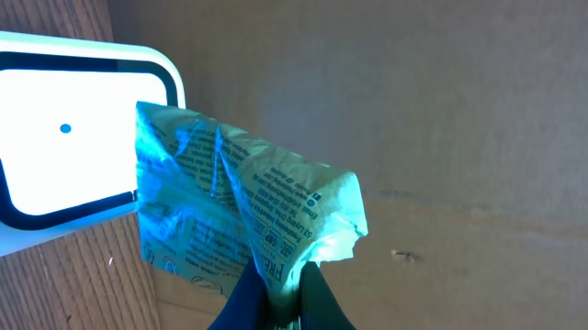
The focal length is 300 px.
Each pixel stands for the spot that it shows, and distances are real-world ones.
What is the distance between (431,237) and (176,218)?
15.9 centimetres

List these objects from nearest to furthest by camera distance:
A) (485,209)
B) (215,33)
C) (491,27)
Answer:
(491,27), (485,209), (215,33)

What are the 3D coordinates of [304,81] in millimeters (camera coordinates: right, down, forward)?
(9, -55, 198)

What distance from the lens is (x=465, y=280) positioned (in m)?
0.192

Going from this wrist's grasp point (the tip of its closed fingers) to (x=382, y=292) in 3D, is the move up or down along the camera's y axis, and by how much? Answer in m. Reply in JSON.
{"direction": "down", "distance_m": 0.059}

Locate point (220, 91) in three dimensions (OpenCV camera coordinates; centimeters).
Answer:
(-5.2, -5.4, 22.1)

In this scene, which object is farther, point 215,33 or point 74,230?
point 215,33

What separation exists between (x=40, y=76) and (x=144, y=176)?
5.7 centimetres

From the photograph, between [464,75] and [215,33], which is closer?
[464,75]

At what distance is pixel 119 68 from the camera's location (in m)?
0.139

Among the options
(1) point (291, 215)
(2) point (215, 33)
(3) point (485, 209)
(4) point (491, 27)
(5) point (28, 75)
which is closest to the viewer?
(1) point (291, 215)

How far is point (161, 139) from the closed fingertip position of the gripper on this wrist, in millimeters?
67

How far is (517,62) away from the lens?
0.156 meters

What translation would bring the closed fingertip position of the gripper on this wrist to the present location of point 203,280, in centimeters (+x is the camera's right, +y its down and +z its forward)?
(-3.2, 0.8, 1.2)

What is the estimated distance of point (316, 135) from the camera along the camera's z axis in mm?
205

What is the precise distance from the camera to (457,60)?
166mm

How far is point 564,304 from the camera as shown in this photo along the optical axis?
17.5 centimetres

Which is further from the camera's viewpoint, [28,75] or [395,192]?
[395,192]

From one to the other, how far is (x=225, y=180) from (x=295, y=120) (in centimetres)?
11.7

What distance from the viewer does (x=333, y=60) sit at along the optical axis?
0.189 metres

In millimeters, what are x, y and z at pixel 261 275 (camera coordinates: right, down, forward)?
(-8, 29, 77)

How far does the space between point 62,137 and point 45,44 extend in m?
0.037

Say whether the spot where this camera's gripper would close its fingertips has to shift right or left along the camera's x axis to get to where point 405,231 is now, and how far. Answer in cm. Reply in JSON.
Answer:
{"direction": "right", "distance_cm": 7.6}

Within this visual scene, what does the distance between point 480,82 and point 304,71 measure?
0.103 meters

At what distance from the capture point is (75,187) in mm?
134

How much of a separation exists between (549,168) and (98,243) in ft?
0.984

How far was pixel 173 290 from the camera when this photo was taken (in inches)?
11.53
